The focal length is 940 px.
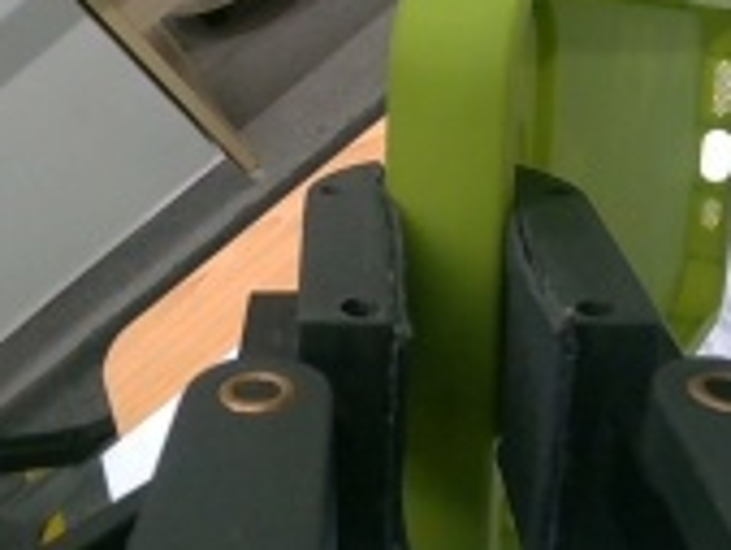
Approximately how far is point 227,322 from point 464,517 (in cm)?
40.3

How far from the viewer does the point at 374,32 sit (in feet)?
5.576

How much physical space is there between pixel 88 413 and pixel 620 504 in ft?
4.930

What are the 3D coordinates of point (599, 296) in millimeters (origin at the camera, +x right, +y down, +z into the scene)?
(20, 2, 81)

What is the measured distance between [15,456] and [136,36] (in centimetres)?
62.9

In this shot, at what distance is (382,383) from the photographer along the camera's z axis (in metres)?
0.080

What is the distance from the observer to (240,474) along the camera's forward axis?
0.209 ft

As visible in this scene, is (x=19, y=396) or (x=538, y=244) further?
(x=19, y=396)

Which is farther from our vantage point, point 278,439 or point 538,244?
point 538,244

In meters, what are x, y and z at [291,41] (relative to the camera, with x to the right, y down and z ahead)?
(-0.145, -0.462, 1.821)

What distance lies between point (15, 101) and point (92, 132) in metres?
0.129

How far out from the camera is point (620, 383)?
7.9 cm

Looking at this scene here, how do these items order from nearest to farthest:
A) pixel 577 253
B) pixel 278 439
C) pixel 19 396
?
pixel 278 439, pixel 577 253, pixel 19 396

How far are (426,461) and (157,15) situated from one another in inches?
55.99

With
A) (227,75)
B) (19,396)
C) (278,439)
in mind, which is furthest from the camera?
(227,75)

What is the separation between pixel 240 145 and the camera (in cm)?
159.0

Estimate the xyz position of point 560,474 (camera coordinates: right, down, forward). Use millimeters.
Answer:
(17, 17, 82)

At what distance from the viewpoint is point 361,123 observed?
5.149ft

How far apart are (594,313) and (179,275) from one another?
1.535m

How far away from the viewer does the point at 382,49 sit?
1655 mm

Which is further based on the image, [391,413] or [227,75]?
[227,75]

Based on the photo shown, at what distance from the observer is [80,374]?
5.149 feet

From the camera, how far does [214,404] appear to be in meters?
0.071
